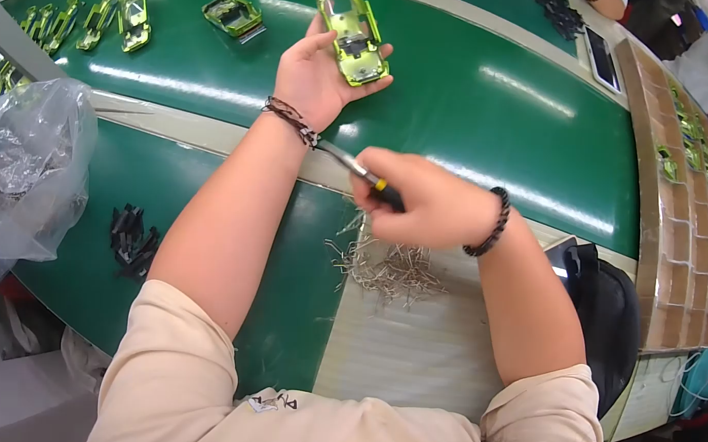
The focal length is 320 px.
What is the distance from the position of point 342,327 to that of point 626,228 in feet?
1.671

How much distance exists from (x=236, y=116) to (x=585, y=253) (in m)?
0.483

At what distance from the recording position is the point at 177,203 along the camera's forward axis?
330 mm

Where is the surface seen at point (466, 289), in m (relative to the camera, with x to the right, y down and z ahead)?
(0.130, 0.081, 0.345)

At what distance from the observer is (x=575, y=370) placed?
0.794 ft

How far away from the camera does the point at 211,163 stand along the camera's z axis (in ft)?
1.136

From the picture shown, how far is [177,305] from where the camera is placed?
23.0 cm

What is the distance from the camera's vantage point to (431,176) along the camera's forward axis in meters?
0.233

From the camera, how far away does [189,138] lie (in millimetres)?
342

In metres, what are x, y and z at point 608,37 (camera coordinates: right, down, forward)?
(0.588, -0.411, 0.454)

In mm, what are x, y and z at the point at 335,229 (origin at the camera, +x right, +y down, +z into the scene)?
(-20, 10, 345)

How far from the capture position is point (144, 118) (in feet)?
1.111

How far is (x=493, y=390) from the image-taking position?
319 millimetres

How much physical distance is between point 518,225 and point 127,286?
0.434 metres

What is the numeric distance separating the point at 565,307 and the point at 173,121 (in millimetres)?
496

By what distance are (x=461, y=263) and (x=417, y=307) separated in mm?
72

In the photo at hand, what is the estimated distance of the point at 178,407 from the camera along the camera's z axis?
0.166 m

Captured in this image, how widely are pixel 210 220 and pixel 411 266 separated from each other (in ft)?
0.688

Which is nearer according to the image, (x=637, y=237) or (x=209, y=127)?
(x=209, y=127)
